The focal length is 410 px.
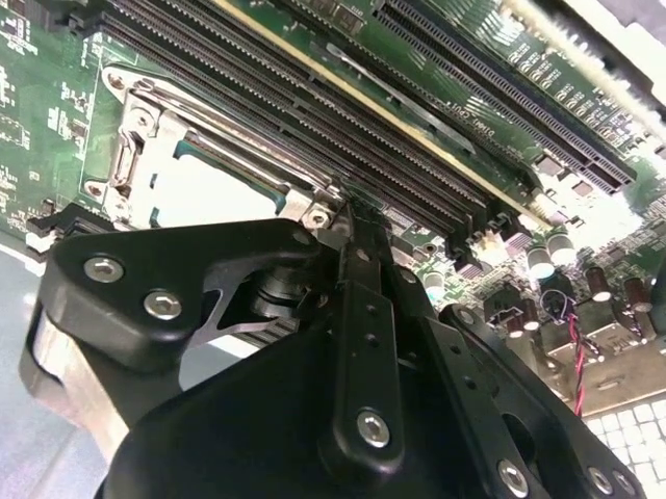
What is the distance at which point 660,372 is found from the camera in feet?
0.48

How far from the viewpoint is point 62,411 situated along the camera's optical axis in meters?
0.08

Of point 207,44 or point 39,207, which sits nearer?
point 207,44

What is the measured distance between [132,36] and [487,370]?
13.6cm

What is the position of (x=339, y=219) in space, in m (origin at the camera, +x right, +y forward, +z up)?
(0.003, 0.147, 0.010)

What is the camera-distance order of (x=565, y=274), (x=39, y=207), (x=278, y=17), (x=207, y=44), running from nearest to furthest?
(x=278, y=17) < (x=207, y=44) < (x=565, y=274) < (x=39, y=207)

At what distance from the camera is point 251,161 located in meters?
0.14

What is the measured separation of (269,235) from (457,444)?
63 millimetres

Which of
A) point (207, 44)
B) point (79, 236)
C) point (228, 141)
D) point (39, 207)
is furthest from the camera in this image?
point (39, 207)

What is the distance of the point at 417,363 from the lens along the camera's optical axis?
0.09 meters

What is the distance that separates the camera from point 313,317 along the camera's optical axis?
10.9cm

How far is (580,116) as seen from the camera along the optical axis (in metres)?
0.12

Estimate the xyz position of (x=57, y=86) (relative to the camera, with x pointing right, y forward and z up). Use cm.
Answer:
(-9.4, 14.1, 5.5)

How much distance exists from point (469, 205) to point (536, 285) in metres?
0.05

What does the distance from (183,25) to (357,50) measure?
0.164ft

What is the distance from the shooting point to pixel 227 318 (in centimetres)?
10.4

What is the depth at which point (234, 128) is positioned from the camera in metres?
0.14

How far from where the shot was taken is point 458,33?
0.331 ft

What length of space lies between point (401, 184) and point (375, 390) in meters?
0.09

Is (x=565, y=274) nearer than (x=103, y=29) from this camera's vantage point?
No

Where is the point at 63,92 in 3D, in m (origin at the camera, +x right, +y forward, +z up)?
(-0.093, 0.141, 0.054)

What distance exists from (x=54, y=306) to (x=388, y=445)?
0.06 m
